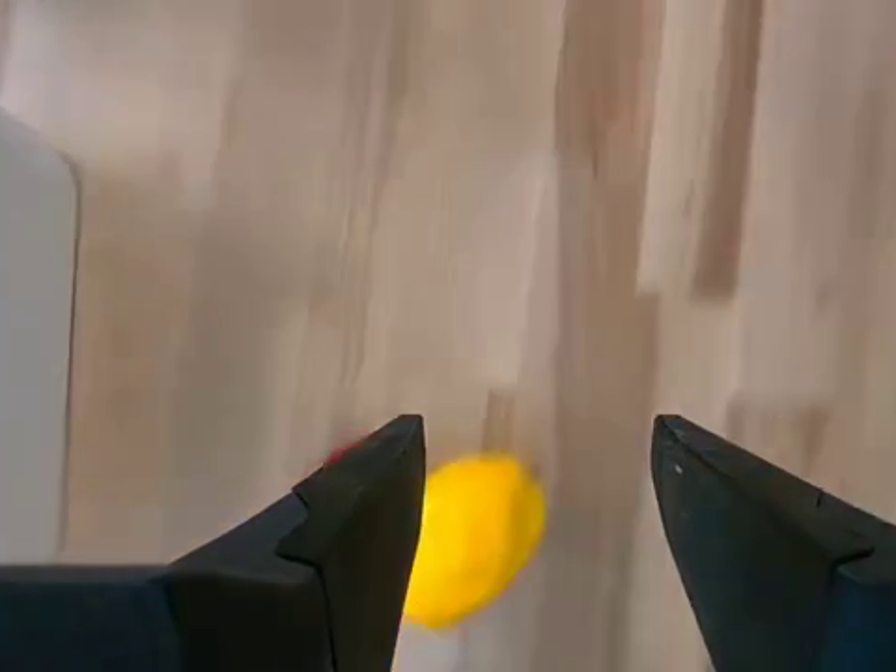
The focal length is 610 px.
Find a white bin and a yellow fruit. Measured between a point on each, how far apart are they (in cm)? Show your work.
White bin: pixel (4, 336), depth ≈ 19.4 cm
Yellow fruit: pixel (473, 538), depth ≈ 19.7 cm
Offset in the image plane ≈ 16.6 cm
Depth offset = 19.7 − 19.4 = 0.3 cm
Straight-line distance = √(offset in the image plane² + depth offset²) = √(16.6² + 0.3²) = 16.6 cm
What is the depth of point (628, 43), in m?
0.26
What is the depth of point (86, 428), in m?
0.23
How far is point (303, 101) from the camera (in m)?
0.25
